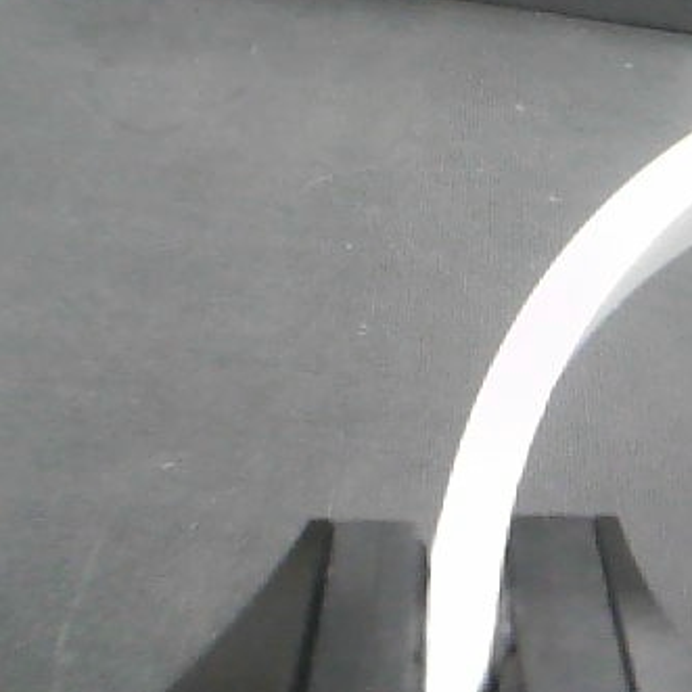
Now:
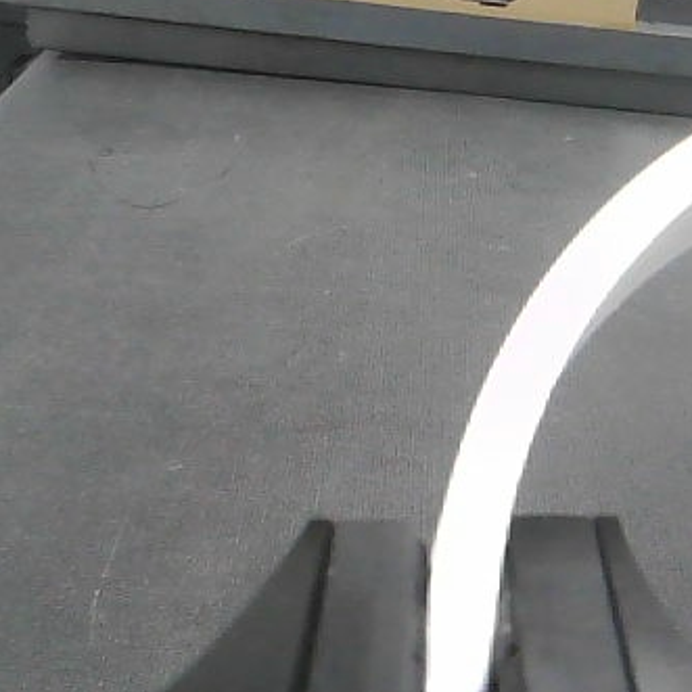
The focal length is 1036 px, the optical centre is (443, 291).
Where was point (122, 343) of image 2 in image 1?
[111, 303]
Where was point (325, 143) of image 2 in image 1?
[353, 61]
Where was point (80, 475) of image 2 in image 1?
[53, 471]
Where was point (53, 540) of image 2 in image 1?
[16, 556]
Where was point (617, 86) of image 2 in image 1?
[687, 6]
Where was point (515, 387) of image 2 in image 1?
moved
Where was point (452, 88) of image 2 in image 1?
[499, 0]
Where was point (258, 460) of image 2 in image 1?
[261, 460]
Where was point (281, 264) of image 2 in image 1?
[298, 210]
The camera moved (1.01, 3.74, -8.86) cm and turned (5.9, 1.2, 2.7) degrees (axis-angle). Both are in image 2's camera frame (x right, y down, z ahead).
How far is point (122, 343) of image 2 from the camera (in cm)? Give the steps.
Same point in image 1: (111, 303)
Lens distortion: small
With the camera's turn undone = (111, 303) rotated by (-5.9, -1.2, -2.7) degrees = (88, 427)
Disparity in y = 427 - 343 = 84 px
Pixels from centre = 427 - 291 = 136 px
Depth = (focal length * move down - pixels from centre * move ahead) / disparity = (1036 * 3.74 - 136 * (-8.86)) / 84 = (3874.64 - (-1204.96)) / 84 = 5079.6 / 84 = 60.5 cm
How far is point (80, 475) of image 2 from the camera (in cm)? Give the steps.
Same point in image 1: (53, 471)
Lens distortion: small
With the camera's turn undone = (53, 471) rotated by (-5.9, -1.2, -2.7) degrees = (30, 605)
Disparity in y = 605 - 475 = 130 px
Pixels from centre = 605 - 291 = 314 px
Depth = (focal length * move down - pixels from centre * move ahead) / disparity = (1036 * 3.74 - 314 * (-8.86)) / 130 = (3874.64 - (-2782.04)) / 130 = 6656.68 / 130 = 51.2 cm
